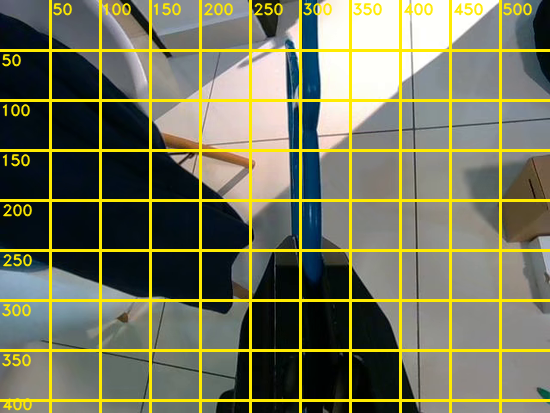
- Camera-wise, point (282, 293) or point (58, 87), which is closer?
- Closer: point (282, 293)
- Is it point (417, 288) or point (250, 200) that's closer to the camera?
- That's point (417, 288).
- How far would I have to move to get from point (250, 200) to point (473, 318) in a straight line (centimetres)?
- 54.2 cm or so.
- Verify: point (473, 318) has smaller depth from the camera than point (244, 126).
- Yes
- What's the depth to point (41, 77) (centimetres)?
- I'd say 30.5 cm.
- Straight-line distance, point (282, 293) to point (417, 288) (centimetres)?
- approx 68.5 cm
